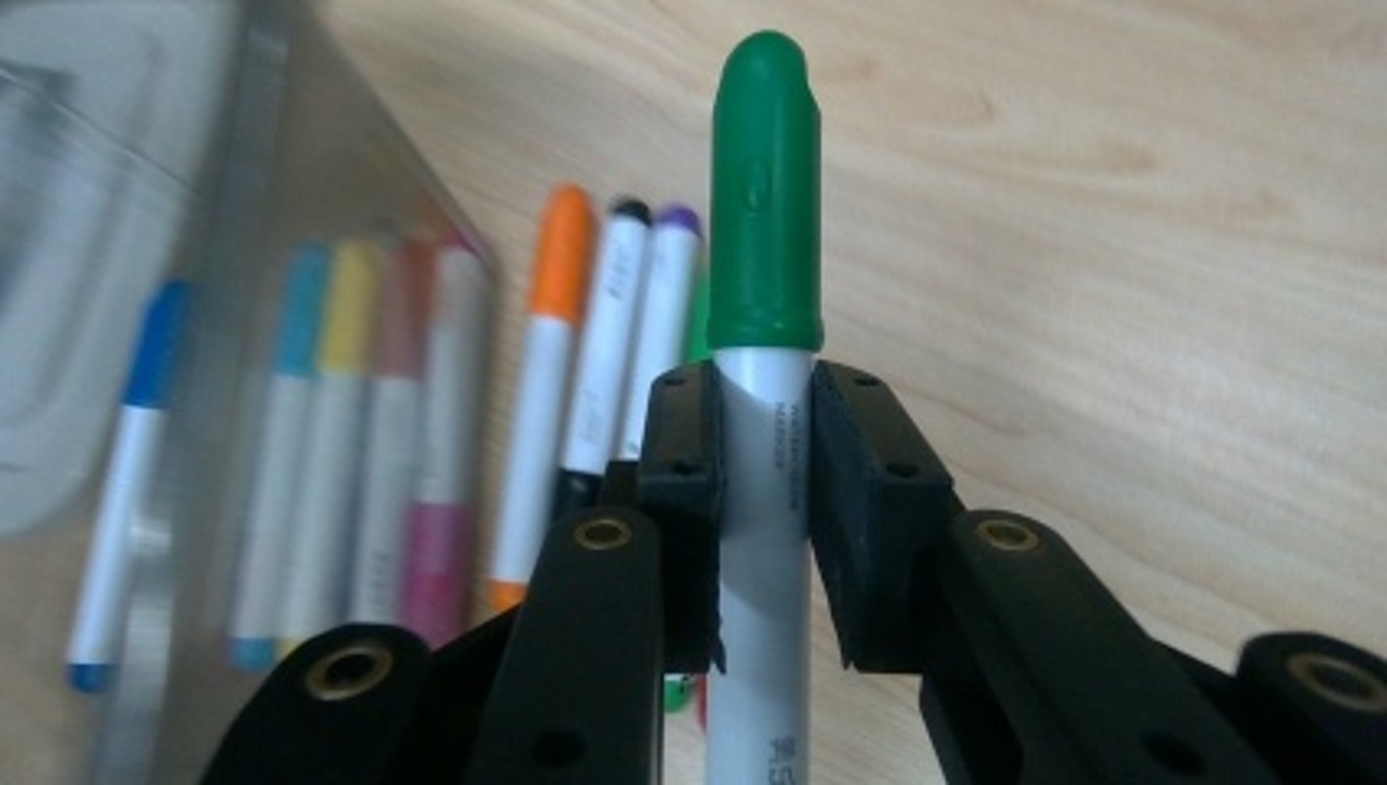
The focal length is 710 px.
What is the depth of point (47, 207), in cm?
27.5
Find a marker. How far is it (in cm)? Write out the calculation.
Location: (103, 603)
Edges: (84, 691), (174, 283)
Size in pixels = √((174 − 84)² + (691 − 283)²) = 418 px
Real size ≈ 13.7 cm
Distance = focal length × real size / size in pixels = 710 × 13.7 / 418 = 23.3 cm
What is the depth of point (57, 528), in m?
0.25
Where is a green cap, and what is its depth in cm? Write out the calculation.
Location: (763, 315)
Edges: (714, 191), (819, 191)
Size in pixels = 819 − 714 = 105 px
Real size ≈ 1.5 cm
Distance = focal length × real size / size in pixels = 710 × 1.5 / 105 = 10.1 cm
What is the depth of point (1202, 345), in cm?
20.2
